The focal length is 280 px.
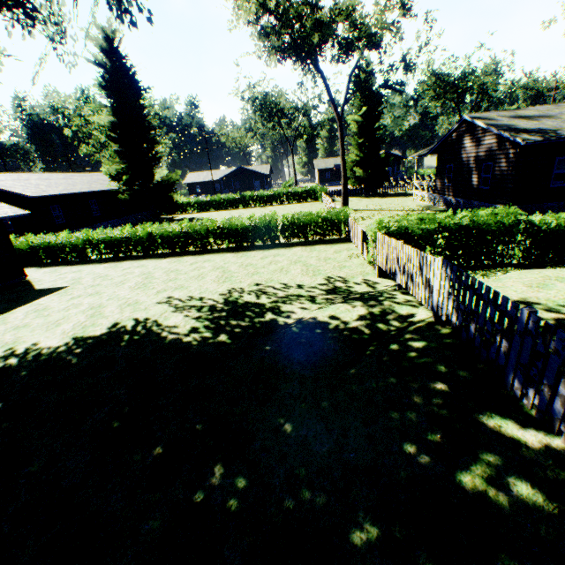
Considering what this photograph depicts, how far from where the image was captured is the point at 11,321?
1073 cm

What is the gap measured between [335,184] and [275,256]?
67546 millimetres

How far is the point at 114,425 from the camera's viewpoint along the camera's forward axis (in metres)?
5.46

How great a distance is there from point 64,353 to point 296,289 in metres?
7.61

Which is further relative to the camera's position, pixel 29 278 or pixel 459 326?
pixel 29 278

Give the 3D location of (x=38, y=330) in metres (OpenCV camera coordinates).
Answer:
(-8.44, 1.66, 9.77)

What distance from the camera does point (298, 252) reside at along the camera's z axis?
15.8 meters

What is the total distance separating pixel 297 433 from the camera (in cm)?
423

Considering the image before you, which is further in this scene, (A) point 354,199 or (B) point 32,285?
(A) point 354,199

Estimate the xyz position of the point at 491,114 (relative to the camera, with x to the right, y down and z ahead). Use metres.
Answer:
(14.02, -11.29, 18.97)

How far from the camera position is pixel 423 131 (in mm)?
74312

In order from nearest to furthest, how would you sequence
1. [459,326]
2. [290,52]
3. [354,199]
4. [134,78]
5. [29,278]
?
[459,326] < [29,278] < [290,52] < [134,78] < [354,199]

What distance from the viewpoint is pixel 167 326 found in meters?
9.12

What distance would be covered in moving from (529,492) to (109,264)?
2021 centimetres

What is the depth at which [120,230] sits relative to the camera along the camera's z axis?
1848cm

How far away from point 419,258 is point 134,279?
13066 millimetres

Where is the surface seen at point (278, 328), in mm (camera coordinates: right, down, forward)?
(-116, 1350, 8227)

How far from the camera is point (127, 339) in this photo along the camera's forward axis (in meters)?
8.57

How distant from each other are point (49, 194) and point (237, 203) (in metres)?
22.7

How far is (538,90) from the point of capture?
211 feet

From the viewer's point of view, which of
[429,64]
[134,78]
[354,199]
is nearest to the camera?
[134,78]

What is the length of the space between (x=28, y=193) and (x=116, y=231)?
10.2 metres

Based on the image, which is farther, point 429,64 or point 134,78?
point 429,64
